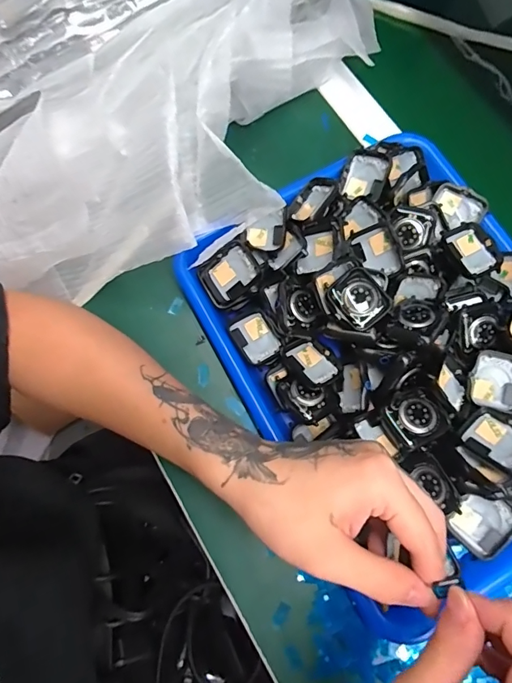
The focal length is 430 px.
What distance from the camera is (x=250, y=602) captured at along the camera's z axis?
0.305 m

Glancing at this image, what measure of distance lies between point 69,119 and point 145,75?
0.063m

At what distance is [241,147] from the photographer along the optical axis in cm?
40.7

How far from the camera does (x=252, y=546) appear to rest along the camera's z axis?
31.5cm

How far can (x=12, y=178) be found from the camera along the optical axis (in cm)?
30.8

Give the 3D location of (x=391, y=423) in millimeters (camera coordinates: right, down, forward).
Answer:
(94, 57, 295)

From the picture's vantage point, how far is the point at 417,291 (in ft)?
1.071

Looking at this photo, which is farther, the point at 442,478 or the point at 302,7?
the point at 302,7

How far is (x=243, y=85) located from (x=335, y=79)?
4.45 inches

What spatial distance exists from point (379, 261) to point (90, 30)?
268 mm

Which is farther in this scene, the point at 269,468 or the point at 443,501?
the point at 443,501

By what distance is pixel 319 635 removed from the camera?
0.980ft

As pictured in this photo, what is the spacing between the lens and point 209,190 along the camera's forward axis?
0.332 metres

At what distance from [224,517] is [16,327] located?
7.98 inches

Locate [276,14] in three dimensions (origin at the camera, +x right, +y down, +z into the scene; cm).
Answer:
(1.6, -24.9, 32.4)

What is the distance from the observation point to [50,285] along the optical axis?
36.3 centimetres

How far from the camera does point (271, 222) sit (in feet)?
1.130

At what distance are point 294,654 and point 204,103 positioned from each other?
38.9 cm

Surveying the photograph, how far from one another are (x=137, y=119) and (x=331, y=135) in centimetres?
18.3

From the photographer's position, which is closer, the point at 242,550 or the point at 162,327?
the point at 242,550

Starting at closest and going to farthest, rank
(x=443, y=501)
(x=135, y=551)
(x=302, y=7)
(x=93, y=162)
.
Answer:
(x=443, y=501)
(x=93, y=162)
(x=302, y=7)
(x=135, y=551)

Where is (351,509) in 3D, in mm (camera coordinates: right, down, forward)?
(48, 84, 213)

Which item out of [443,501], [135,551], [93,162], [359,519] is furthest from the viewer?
[135,551]
